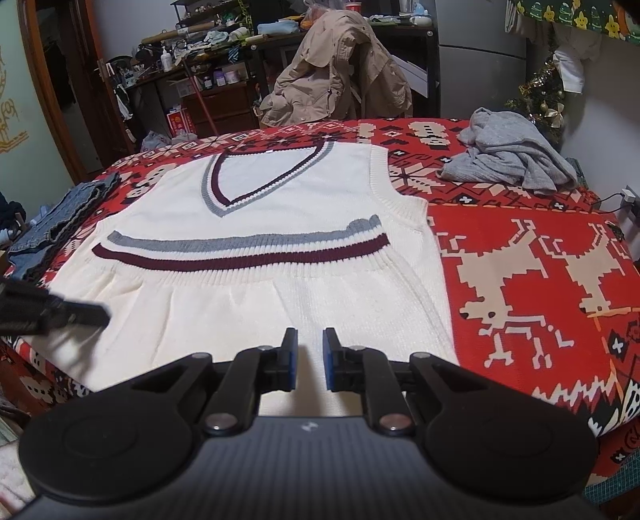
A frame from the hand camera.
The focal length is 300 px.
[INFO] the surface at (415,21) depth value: 1046 millimetres
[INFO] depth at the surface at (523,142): 272 millimetres
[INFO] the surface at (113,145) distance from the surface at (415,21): 2534 millimetres
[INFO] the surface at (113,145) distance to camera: 2109 millimetres
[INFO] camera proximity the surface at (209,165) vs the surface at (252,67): the surface at (209,165)
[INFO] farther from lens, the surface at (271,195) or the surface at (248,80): the surface at (248,80)
